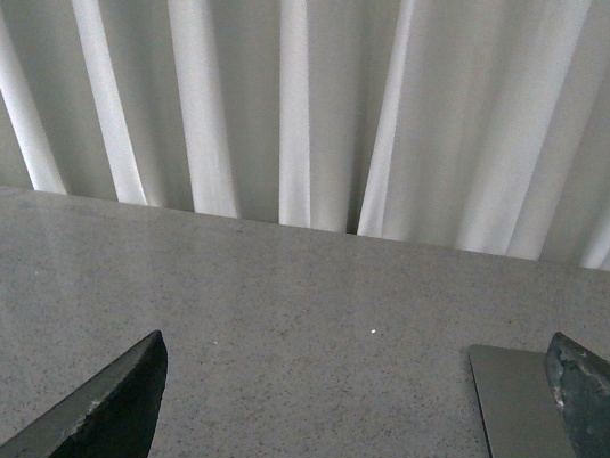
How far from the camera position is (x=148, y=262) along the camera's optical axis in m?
0.625

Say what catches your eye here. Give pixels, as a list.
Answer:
- laptop lid (514, 428)

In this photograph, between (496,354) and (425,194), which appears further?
(425,194)

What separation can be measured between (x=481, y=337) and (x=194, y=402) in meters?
0.329

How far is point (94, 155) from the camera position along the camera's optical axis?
0.778m

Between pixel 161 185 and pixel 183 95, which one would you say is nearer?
pixel 183 95

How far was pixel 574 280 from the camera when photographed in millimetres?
637

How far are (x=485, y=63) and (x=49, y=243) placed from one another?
25.34 inches

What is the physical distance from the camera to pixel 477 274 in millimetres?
643

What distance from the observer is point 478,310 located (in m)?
0.568

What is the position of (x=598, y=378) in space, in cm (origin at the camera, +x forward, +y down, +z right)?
(8.2, 2.8, 5.4)

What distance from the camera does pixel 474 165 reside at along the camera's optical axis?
0.649 m

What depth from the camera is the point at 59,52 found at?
2.286 ft

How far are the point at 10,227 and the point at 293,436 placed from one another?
0.568 m

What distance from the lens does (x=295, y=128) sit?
0.636m

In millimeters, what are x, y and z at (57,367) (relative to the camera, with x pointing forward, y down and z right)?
(450, 139, -249)

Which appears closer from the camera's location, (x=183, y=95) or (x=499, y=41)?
(x=499, y=41)

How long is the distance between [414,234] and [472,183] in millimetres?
117
